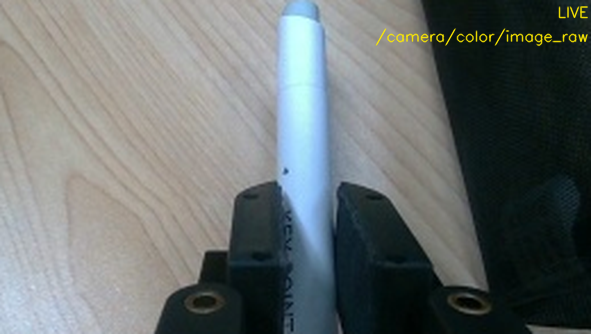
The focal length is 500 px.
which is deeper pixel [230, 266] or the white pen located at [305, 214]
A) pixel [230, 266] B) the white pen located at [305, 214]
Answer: B
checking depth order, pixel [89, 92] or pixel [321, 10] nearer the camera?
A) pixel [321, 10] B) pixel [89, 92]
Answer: B
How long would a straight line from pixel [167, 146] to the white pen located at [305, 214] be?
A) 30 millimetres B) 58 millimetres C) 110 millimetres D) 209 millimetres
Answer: B
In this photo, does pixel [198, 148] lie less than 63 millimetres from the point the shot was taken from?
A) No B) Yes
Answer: A
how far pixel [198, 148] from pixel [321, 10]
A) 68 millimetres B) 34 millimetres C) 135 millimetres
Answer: A
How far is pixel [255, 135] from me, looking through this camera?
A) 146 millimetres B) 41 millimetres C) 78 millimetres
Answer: A
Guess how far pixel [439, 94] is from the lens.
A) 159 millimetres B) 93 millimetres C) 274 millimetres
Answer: A
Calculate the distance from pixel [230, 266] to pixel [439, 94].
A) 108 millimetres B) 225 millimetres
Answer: A
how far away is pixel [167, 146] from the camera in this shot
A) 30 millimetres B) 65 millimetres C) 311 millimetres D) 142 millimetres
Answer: D
